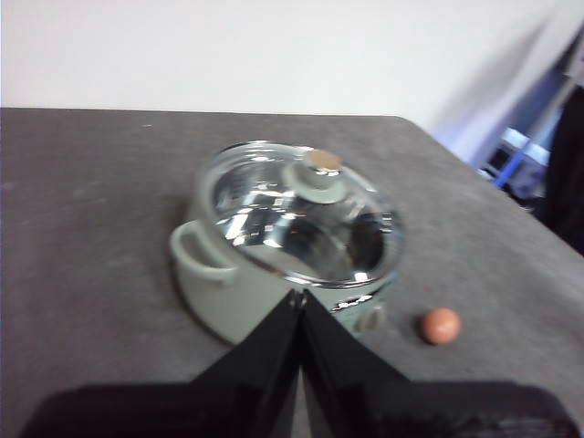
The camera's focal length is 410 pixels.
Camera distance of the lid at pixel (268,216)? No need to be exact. 22 inches
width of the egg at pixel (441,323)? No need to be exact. 2 inches
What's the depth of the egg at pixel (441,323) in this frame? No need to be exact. 21 inches
